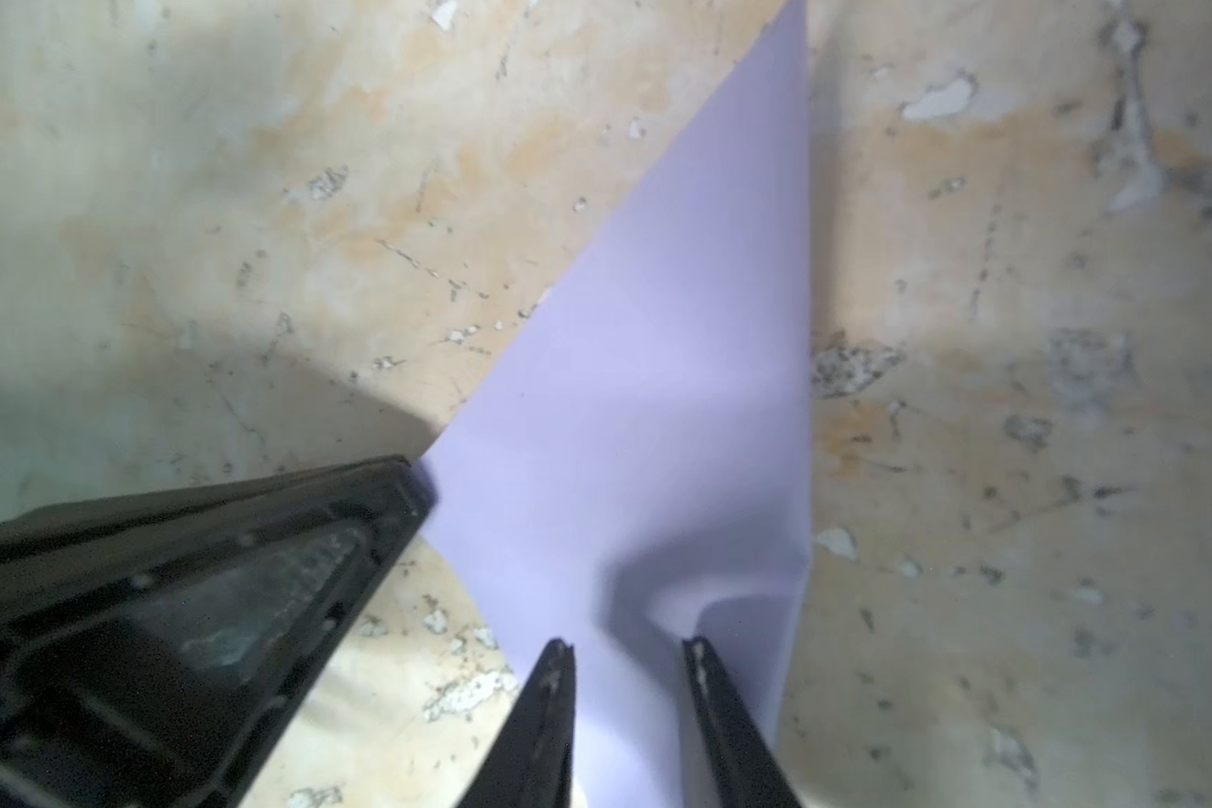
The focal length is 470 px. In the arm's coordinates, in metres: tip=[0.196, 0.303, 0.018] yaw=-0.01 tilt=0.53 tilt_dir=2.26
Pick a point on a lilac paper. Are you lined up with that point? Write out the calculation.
Lilac paper: at (618, 468)
Where the gripper would land: (635, 633)
Offset right in the image ≈ -0.003 m
Offset up in the image ≈ 0.035 m
Image right, in the arm's axes = (cos(yaw), sin(yaw)) = (cos(-0.01), sin(-0.01)) = (1.000, -0.010)
Image up, in the arm's axes = (-sin(yaw), cos(yaw)) = (0.010, 1.000)
Move = offset right · image right + offset up · image up = -0.003 · (1.000, -0.010) + 0.035 · (0.010, 1.000) = (-0.003, 0.035) m
New position = tip + move = (0.196, 0.303) + (-0.003, 0.035) = (0.193, 0.338) m
Length of the move = √((-0.003)² + 0.035²) = 0.035 m
Lined up (within 0.02 m)? 0.035 ≥ 0.02, so no
